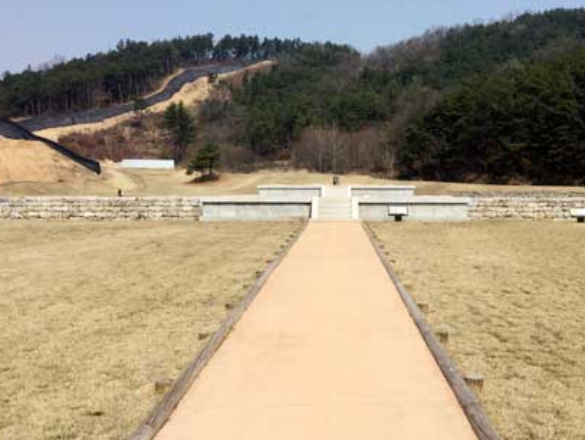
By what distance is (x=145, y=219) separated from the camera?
70.8ft

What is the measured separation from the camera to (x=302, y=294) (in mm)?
8798

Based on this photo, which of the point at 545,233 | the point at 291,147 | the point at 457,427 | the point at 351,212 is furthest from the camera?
the point at 291,147

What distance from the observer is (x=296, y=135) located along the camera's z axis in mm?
72571

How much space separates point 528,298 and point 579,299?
2.38 feet

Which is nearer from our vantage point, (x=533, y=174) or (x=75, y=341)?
(x=75, y=341)

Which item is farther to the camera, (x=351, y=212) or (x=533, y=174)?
(x=533, y=174)

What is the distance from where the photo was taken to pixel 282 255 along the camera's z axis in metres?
12.3

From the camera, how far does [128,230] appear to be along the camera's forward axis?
1851cm

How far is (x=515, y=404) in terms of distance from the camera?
4.88 m

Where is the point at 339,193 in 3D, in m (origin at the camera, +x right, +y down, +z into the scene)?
(2.20, -1.23, 28.00)

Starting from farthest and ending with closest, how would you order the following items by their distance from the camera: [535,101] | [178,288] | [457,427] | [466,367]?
[535,101] > [178,288] > [466,367] > [457,427]

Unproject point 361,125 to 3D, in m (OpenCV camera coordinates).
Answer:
(8.23, -11.22, 71.75)

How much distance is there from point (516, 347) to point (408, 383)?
1875 mm

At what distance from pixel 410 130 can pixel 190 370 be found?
180ft

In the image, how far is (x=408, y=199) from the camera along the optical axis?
21042 millimetres

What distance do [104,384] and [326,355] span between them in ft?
6.63

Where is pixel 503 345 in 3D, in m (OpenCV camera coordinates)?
(2.27, 1.35, 6.46)

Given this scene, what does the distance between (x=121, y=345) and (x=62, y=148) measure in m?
41.1

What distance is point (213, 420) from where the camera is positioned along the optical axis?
4545 mm

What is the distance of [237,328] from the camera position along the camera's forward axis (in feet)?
23.0

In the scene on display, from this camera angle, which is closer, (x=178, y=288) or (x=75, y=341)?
(x=75, y=341)

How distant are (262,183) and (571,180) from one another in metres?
23.8
